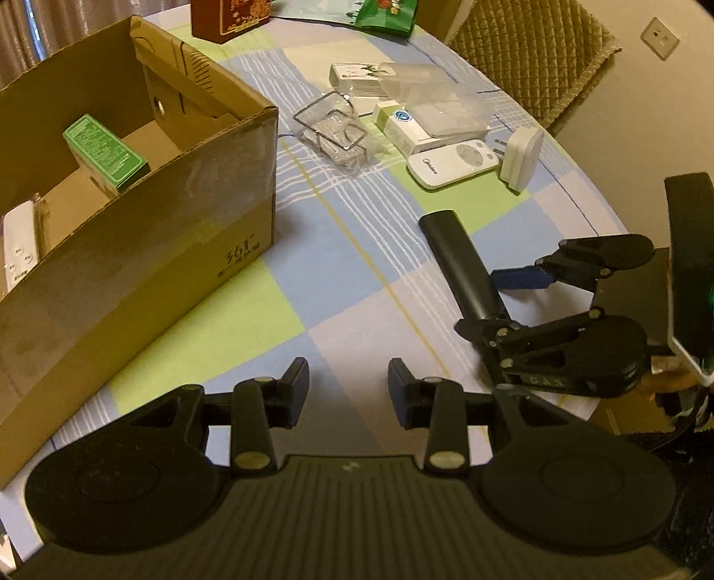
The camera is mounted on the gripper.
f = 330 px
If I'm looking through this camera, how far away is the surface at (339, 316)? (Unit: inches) Looks like 9.1 inches.
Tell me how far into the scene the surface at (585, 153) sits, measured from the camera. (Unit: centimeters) Depth: 71.9 centimeters.
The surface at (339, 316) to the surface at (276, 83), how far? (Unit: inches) Just about 10.9 inches.
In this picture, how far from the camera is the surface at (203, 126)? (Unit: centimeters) Looks like 18.9 centimeters.
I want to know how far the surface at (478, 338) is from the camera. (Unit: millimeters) Somewhere near 221 millimeters.
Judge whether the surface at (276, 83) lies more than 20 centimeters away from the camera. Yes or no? yes
